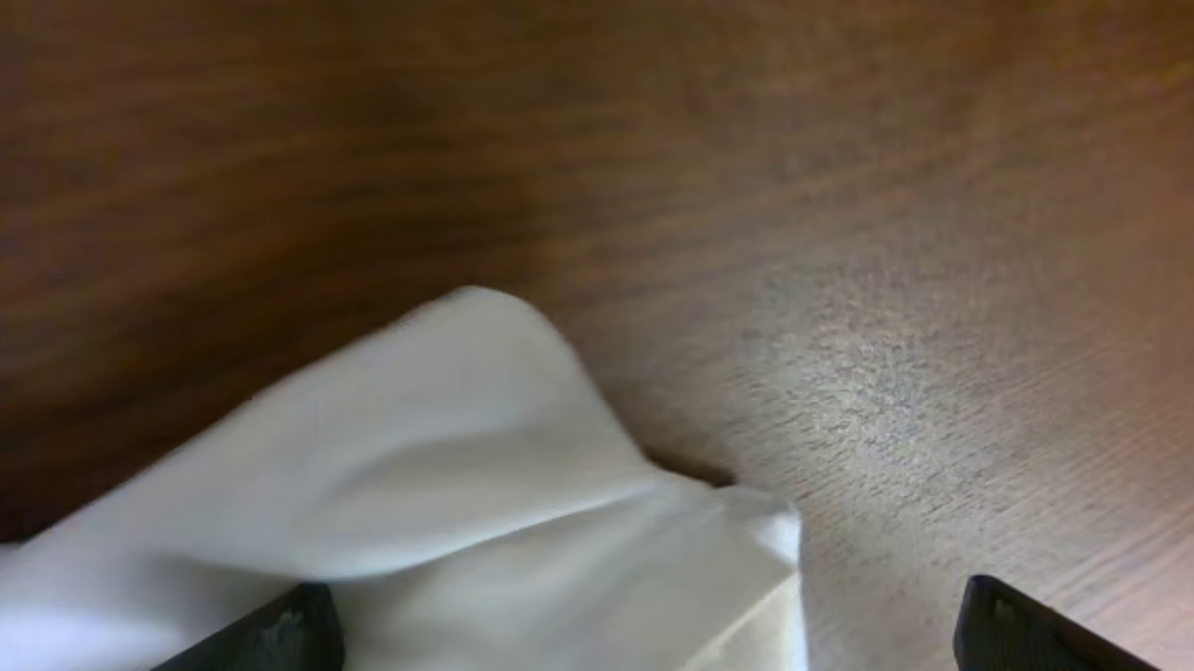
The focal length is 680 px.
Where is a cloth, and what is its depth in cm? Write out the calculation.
Pixel: (565, 586)
Endpoints: (65, 519), (797, 519)
Apparent span = 797 − 65 = 732 px
Real span ≈ 13.2 cm
Distance from the camera = focal length × real span / apparent span = 680 × 13.2 / 732 = 12.3 cm
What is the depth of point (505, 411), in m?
0.118
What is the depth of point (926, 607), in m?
0.195
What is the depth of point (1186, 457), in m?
0.241
